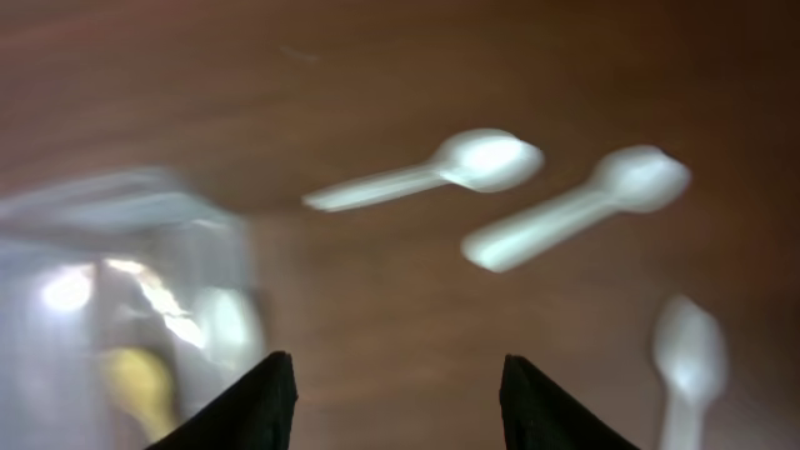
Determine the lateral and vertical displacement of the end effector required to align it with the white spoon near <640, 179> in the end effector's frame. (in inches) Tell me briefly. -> Go 7 in right and 1 in down.
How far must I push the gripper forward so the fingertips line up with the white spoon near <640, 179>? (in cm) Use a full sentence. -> For the fingertips to be even with the white spoon near <640, 179>, the arm must advance 22 cm.
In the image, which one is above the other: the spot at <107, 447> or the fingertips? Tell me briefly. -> The fingertips appear above the spot at <107, 447> in the image.
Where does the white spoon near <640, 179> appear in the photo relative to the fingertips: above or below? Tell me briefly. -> In the photo, the white spoon near <640, 179> is above the fingertips.
